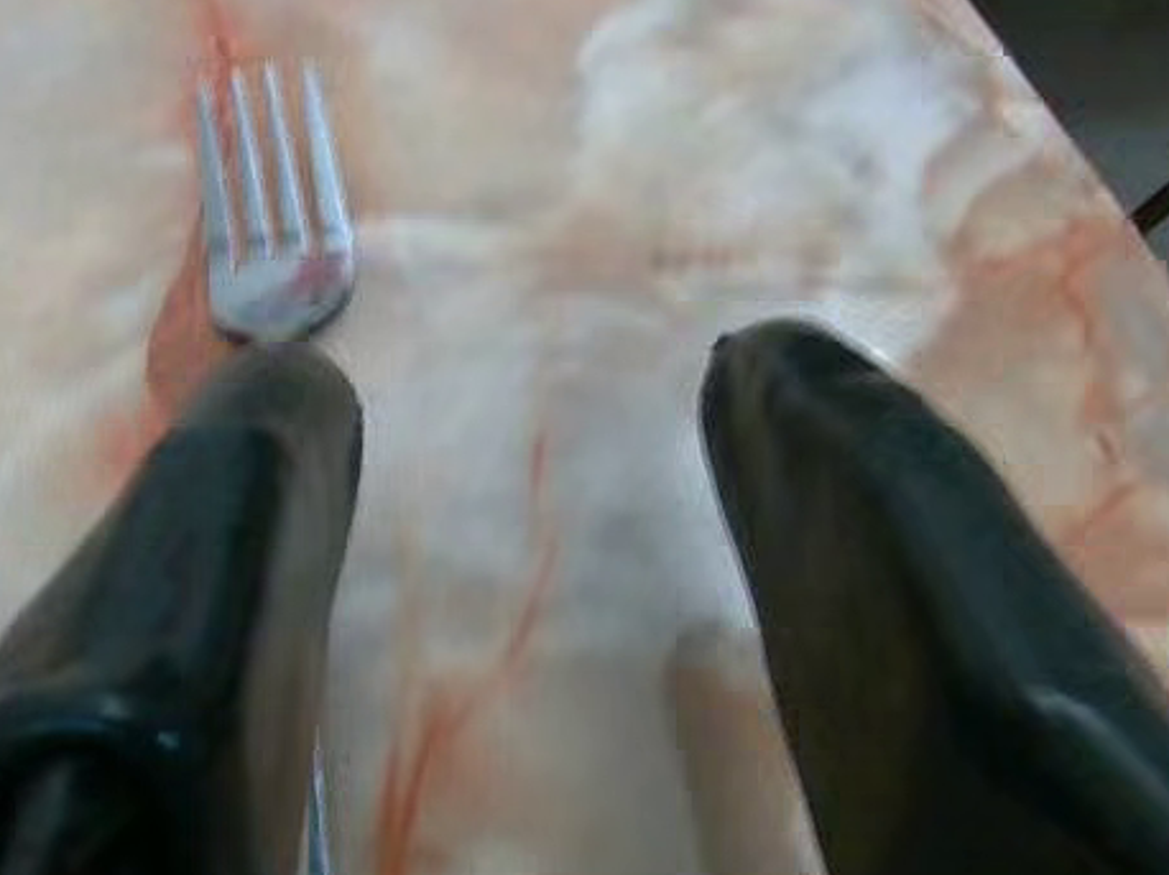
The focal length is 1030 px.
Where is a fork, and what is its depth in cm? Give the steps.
Position in the image: (271, 213)
Edge pixels: (200, 201), (345, 191)
Size in the image = sqrt((345 - 200)^2 + (201 - 191)^2) = 145 px
Physical size ≈ 2.6 cm
Depth = focal length * physical size / size in the image = 1030 * 2.6 / 145 = 18.5 cm
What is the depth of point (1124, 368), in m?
0.146
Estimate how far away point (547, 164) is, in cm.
18.5
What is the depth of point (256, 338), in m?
0.161
